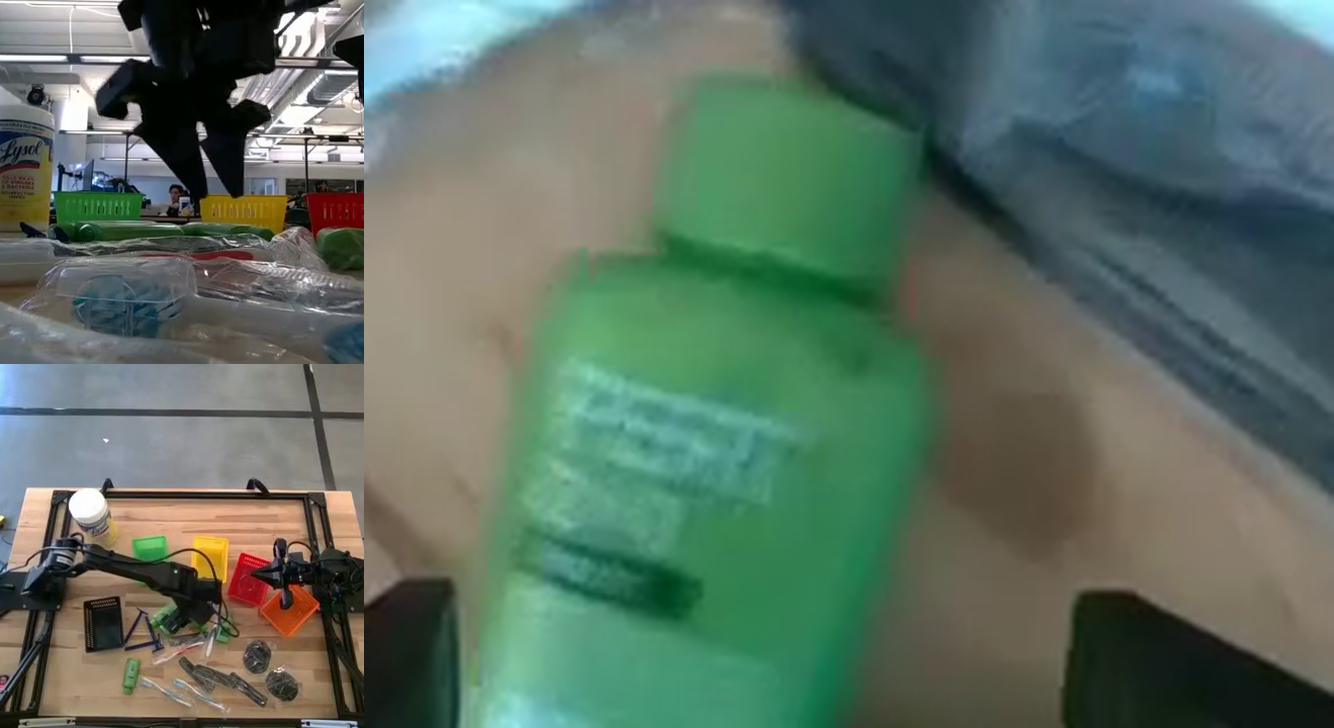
How far from the camera would you say the green bottle at column 668, row 620 is? 0.119 m
Estimate the distance between the camera and point column 654, row 378. 0.119 m
Let me know whether point column 1203, row 642 is farther from the camera than 0.13 m. True or false? false
How far away does point column 1203, row 116 sit from the point where this was shot? 0.142 m
At what distance from the camera does point column 412, row 231 appear? 0.140 m
In this picture, how far from the camera is point column 425, row 355? 0.141 m
What's the spatial distance between point column 1011, row 207 and the green bottle at column 668, row 620? 0.052 m
How far into the scene is point column 1011, row 207, counting from the camera? 0.143 m
